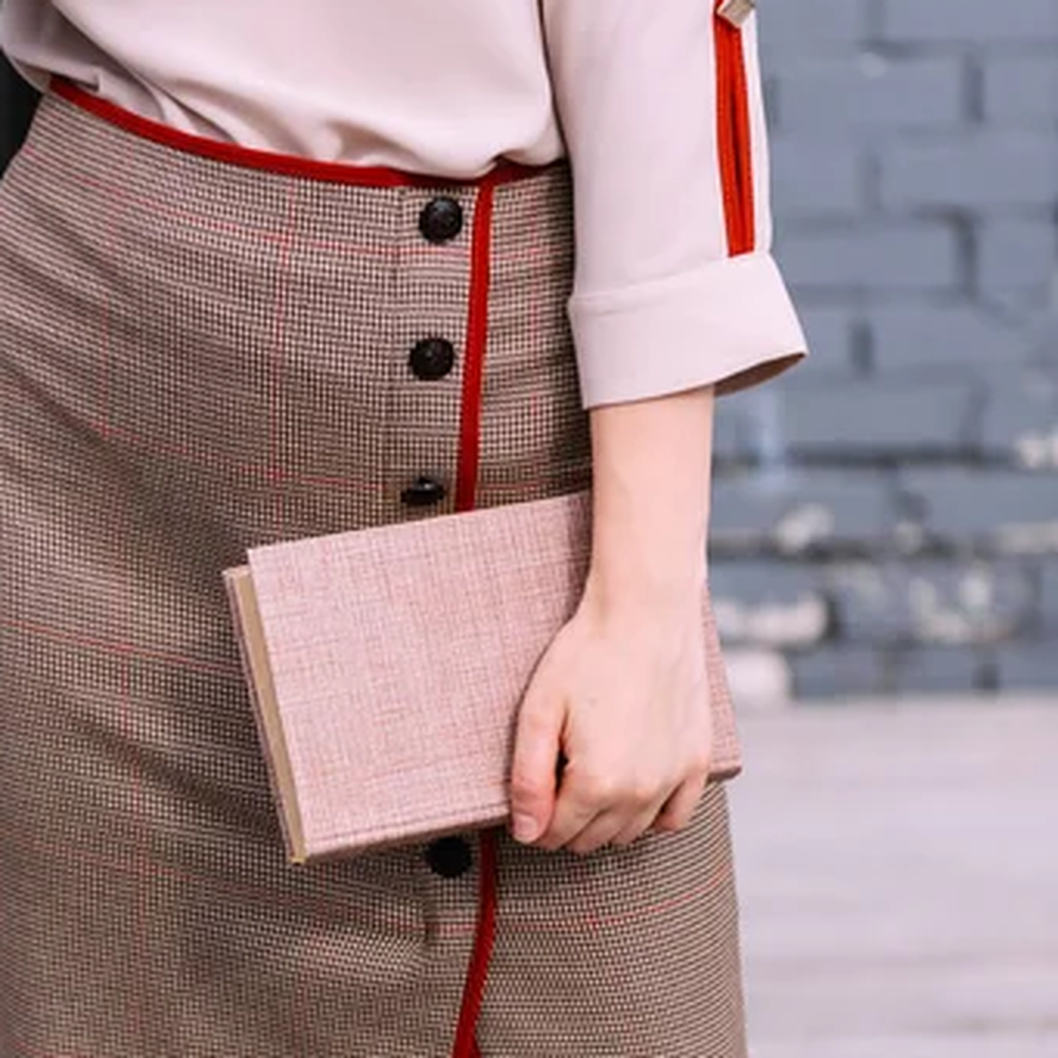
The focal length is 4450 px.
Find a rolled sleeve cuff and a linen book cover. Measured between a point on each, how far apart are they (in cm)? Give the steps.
Rolled sleeve cuff: at (687, 333), depth ≈ 193.7 cm
Linen book cover: at (417, 665), depth ≈ 198.1 cm
Difference in the image plane ≈ 18.6 cm
Depth difference = 198.1 - 193.7 = 4.4 cm
Straight-line distance = √(difference in the image plane² + depth difference²) = √(18.6² + 4.4²) = 19.1 cm
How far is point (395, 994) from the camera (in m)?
2.04
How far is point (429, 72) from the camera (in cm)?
193.4
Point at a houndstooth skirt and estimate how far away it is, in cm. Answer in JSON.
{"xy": [259, 981], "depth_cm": 206.2}
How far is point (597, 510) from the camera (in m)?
1.96
